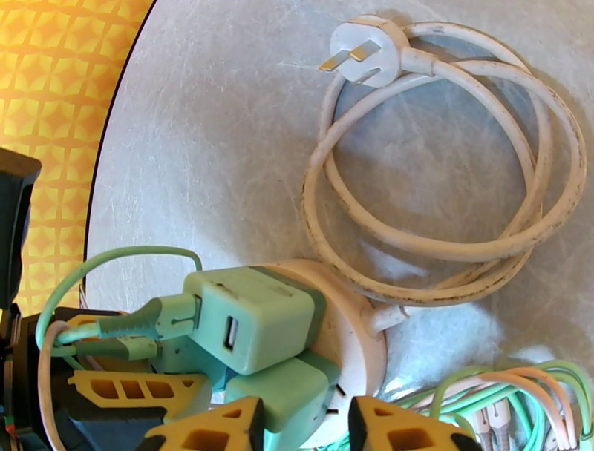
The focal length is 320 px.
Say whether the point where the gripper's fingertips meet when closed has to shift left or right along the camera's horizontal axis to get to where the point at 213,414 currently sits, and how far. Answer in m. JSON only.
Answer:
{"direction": "left", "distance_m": 0.027}

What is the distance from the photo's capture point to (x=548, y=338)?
9.7 centimetres

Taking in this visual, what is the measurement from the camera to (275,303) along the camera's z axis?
106 mm

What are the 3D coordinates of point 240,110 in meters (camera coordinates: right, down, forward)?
(-0.045, -0.091, 0.199)

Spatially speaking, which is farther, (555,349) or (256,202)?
(256,202)

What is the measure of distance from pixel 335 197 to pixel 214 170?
10.4 centimetres

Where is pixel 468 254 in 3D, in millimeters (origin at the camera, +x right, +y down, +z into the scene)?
(60, 4, 104)

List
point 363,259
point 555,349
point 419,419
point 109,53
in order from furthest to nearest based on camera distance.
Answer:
point 109,53
point 363,259
point 555,349
point 419,419

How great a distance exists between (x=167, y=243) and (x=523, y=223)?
0.264 m

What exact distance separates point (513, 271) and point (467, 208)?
1.36 inches

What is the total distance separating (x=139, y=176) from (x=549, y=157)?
1.149 feet

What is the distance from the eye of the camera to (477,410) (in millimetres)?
102

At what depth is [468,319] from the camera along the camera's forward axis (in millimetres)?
121

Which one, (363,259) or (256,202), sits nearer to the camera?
(363,259)

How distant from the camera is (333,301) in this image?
0.127 meters

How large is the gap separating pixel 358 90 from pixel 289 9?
0.096 meters

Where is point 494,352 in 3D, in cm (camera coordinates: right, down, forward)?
(8.4, 4.9, 11.2)

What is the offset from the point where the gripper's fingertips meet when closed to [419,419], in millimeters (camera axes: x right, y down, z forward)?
(28, -1, -20)

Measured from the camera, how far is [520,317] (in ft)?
0.347

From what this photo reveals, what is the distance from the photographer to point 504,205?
0.109 meters

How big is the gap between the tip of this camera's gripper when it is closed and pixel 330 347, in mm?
40

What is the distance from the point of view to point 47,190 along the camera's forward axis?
1.242 ft

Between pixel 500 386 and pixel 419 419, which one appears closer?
pixel 419 419

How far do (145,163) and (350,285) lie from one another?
0.264 m

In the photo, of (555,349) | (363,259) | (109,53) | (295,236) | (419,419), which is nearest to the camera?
(419,419)

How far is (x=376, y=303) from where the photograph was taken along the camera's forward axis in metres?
0.141

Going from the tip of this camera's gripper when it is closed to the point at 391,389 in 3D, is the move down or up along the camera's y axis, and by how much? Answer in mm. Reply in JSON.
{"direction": "down", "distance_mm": 26}
